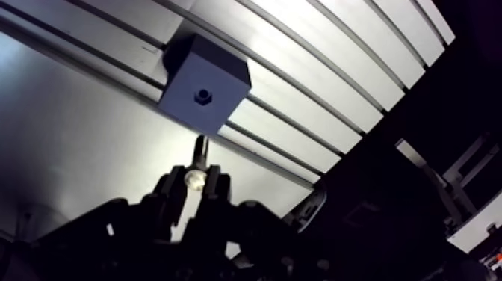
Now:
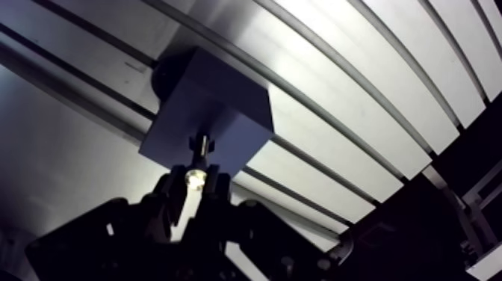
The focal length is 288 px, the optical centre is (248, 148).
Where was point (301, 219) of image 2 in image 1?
[279, 168]
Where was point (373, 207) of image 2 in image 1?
[339, 158]
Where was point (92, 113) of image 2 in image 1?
[113, 87]
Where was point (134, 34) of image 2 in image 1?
[149, 25]
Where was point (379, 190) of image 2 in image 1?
[343, 143]
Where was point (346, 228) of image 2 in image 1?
[319, 178]
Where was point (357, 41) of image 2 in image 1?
[310, 24]
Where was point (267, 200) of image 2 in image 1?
[250, 152]
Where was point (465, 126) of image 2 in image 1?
[409, 87]
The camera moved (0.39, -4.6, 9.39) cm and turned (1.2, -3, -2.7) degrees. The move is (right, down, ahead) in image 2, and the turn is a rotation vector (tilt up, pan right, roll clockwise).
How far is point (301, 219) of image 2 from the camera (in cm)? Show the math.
Same point in image 1: (279, 168)
Lens distortion: small
Without the rotation = (279, 168) rotated by (-1.2, 3, 2.7) degrees = (293, 176)
Shift in y = 176 − 219 = -43 px
Pixels from centre = 176 − 148 = 28 px
Depth = (focal length × move down − pixels from centre × move ahead) / shift = (288 × (-4.6) − 28 × 9.39) / (-43) = (-1324.8 − 262.92) / (-43) = -1587.72 / (-43) = 36.9 cm
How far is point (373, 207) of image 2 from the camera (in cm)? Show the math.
Same point in image 1: (339, 158)
Lens distortion: too large to triangulate
Depth ≈ 35.2 cm
